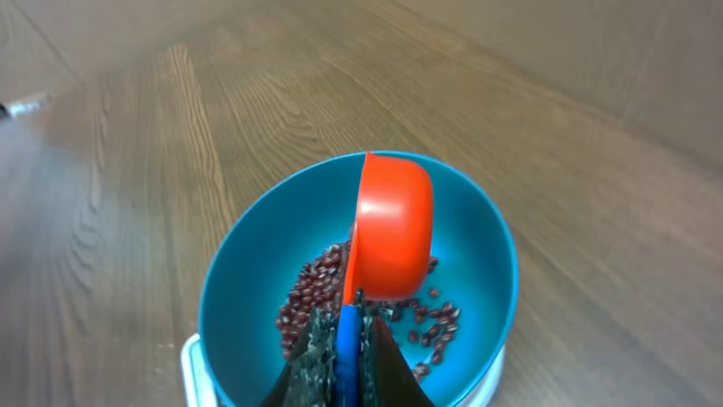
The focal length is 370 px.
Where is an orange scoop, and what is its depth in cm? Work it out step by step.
Pixel: (395, 202)
Endpoints: (382, 300), (403, 159)
Size in the image = sqrt((403 - 382)**2 + (300 - 159)**2) = 143 px
Physical size ~ 5.5 cm
Distance = focal length * physical size / size in the image = 370 * 5.5 / 143 = 14.2 cm
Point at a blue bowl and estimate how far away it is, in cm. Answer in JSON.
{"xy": [297, 219], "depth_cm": 26.0}
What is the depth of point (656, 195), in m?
0.288
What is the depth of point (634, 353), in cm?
22.3
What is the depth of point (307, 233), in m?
0.268
